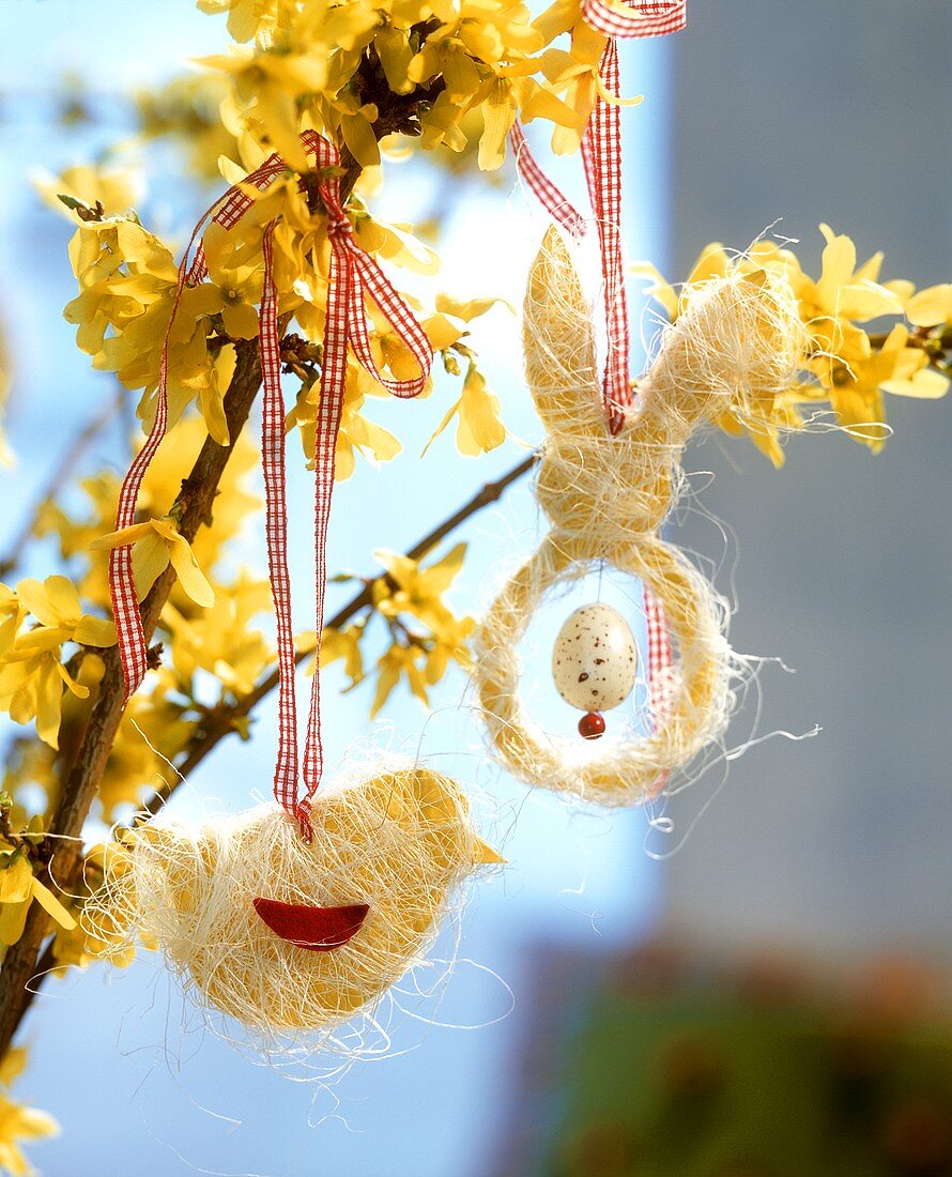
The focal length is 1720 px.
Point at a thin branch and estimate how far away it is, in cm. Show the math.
Pixel: (352, 609)
Endpoints: (140, 813), (532, 454)
Span in pixels = √((532 - 140)² + (813 - 454)²) = 532 px
Actual span ≈ 17.7 cm
Distance from the camera = focal length × actual span / span in pixels = 1720 × 17.7 / 532 = 57.2 cm
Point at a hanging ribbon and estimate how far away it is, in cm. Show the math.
Pixel: (327, 425)
Endpoints: (304, 837), (321, 137)
Span in pixels = √((321 - 304)² + (837 - 137)²) = 700 px
Actual span ≈ 20.0 cm
Distance from the camera = focal length × actual span / span in pixels = 1720 × 20.0 / 700 = 49.1 cm
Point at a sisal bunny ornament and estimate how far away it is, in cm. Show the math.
Pixel: (625, 525)
Endpoints: (578, 793), (691, 290)
Span in pixels = √((691 - 578)² + (793 - 290)²) = 516 px
Actual span ≈ 16.1 cm
Distance from the camera = focal length × actual span / span in pixels = 1720 × 16.1 / 516 = 53.7 cm
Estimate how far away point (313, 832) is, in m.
0.495
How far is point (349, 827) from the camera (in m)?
0.497
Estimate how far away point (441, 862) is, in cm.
49.9
